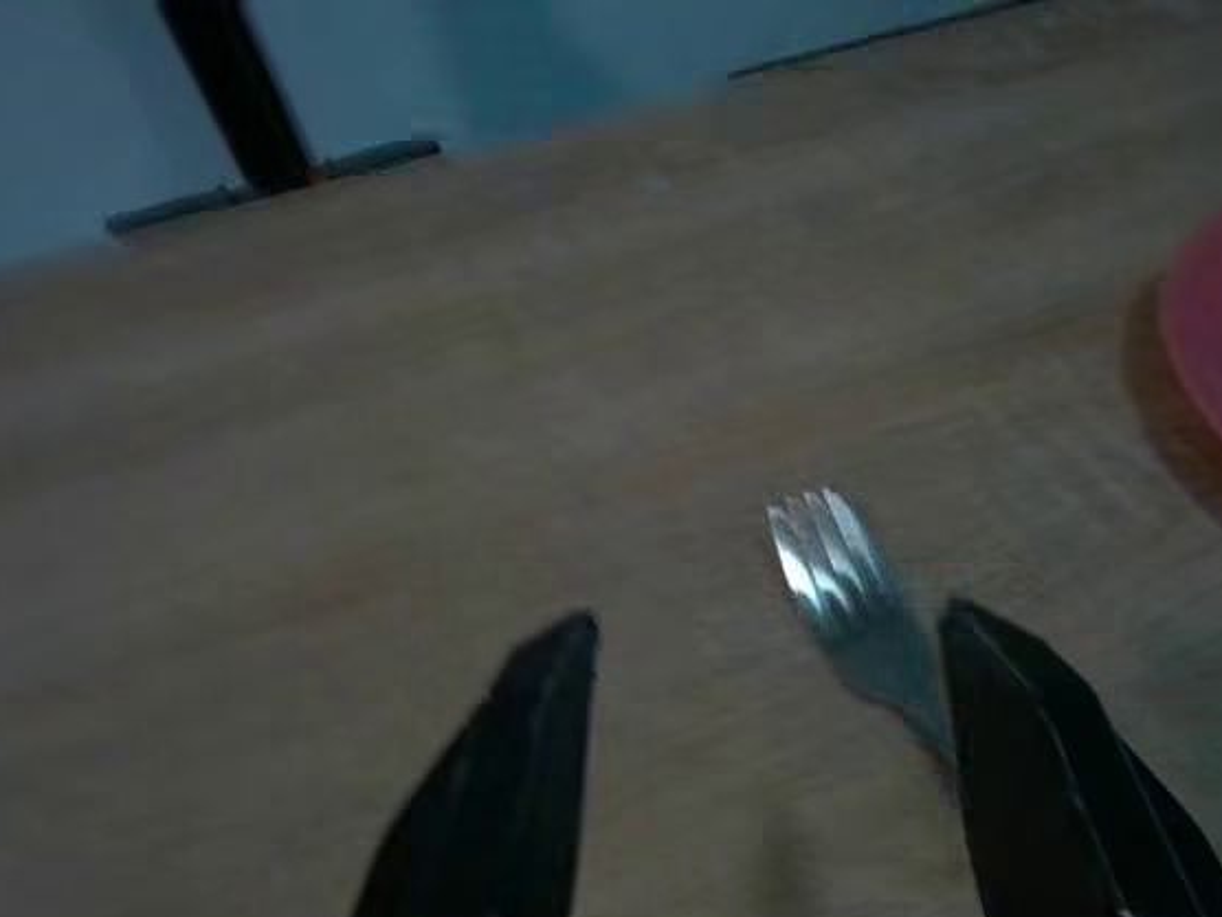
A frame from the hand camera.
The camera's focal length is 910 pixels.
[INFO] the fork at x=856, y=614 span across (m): 0.02
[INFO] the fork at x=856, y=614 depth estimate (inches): 8
